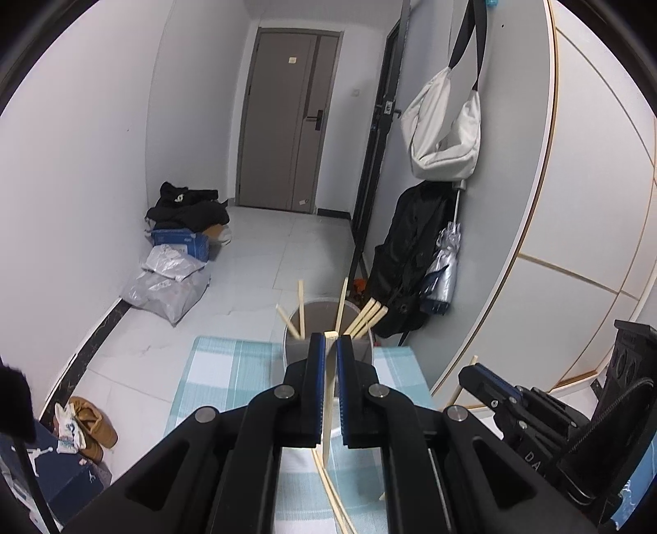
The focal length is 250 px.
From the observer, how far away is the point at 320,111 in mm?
2060

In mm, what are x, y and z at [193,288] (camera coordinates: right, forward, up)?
(-659, 1115, -37)

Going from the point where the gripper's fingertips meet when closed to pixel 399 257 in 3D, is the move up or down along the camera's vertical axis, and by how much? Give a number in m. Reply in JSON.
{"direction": "up", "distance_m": 0.092}

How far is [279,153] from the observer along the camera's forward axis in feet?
7.51

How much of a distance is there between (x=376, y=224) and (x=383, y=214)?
109 mm

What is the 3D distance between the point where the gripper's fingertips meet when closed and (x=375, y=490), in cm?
29.0

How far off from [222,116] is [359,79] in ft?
4.37

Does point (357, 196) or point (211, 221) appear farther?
point (357, 196)

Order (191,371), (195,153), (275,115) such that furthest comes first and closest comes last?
(275,115) > (195,153) > (191,371)

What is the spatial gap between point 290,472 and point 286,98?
2672 mm

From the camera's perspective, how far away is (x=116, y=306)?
885mm

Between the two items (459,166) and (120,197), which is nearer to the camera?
(459,166)

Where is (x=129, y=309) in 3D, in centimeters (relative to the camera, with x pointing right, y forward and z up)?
(-99.8, 98.3, -14.7)

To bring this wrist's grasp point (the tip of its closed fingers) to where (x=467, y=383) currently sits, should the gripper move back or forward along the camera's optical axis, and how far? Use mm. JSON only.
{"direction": "forward", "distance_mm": 26}

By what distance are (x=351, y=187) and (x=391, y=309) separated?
211.7cm

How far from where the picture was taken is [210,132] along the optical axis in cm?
165.5

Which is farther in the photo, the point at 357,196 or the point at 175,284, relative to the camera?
the point at 357,196

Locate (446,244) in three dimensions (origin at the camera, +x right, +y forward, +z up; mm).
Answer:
(284, 560, 88)

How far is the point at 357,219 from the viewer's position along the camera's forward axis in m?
2.36

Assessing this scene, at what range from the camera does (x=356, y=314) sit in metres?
0.33

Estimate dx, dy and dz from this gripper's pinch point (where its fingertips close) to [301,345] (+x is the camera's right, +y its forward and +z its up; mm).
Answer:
(-32, 169, -44)

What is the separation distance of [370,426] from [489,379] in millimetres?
132

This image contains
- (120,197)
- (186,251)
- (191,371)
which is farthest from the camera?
(186,251)

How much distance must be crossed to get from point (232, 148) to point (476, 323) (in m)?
2.56

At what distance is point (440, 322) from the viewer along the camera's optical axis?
63.4 centimetres

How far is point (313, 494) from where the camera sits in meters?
0.24

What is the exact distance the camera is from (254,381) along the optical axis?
0.40 m
